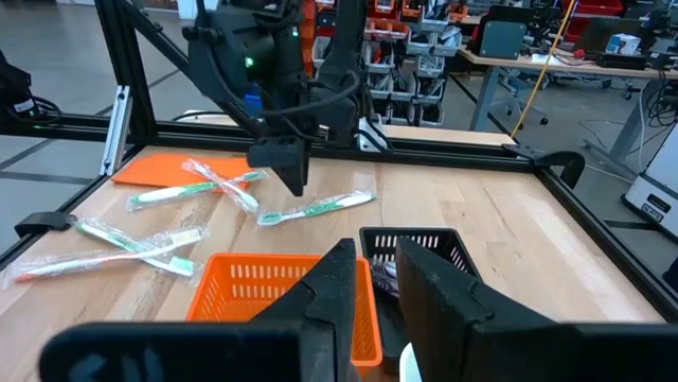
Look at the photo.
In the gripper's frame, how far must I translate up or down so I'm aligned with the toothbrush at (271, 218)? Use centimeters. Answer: 14.1 down
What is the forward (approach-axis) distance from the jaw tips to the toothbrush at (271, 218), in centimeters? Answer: 33.0
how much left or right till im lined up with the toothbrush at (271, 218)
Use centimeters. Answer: 10.5 left
